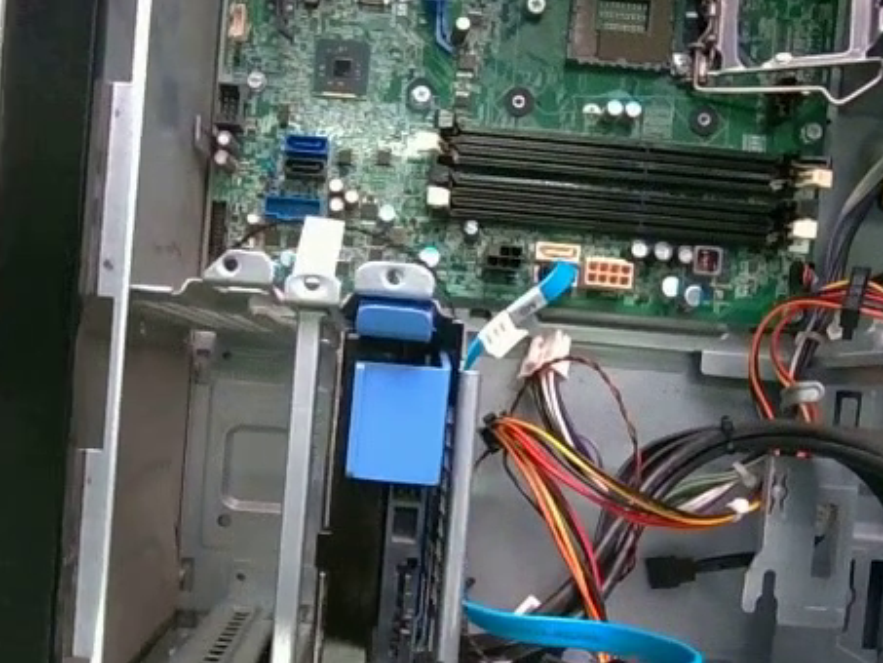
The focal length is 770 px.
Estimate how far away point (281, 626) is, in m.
0.18
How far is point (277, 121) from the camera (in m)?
0.31
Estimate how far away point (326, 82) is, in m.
0.31
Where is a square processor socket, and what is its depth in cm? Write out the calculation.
Location: (620, 2)
Edges: (572, 11), (673, 20)
Apparent size = sqrt((673 - 572)^2 + (20 - 11)^2) = 101 px
Real size: about 4.0 cm
Depth = focal length * real size / apparent size = 770 * 4.0 / 101 = 30.5 cm
